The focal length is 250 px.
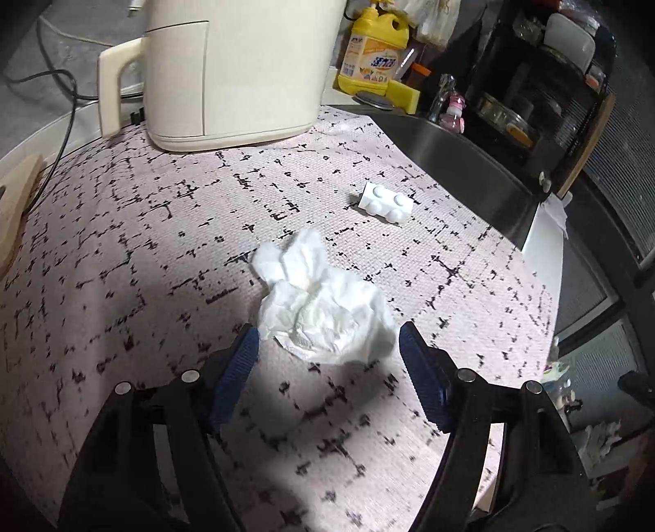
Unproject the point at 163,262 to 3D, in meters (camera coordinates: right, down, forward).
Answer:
(-0.103, -0.001, 0.136)

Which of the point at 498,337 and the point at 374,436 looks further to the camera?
the point at 498,337

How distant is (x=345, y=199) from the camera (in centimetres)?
20.9

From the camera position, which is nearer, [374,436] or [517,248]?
[374,436]

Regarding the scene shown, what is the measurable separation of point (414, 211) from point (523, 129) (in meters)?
0.454

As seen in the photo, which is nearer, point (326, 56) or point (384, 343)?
point (384, 343)

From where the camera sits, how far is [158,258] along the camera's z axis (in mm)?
137

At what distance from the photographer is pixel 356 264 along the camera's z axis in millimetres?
169

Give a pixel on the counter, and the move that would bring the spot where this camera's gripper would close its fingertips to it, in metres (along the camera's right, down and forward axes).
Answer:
[123,246], offset (-0.141, -0.048, 0.003)

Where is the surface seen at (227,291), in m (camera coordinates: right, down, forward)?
(-0.056, 0.016, 0.137)

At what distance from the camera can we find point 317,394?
0.374ft

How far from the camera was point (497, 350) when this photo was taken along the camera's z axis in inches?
5.92

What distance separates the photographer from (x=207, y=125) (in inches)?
7.10

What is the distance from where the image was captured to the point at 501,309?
0.175 meters

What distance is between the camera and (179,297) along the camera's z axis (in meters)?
0.127

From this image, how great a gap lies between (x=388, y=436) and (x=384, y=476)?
0.077 feet

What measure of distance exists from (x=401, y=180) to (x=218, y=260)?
19.2cm

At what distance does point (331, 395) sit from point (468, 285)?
5.53 inches
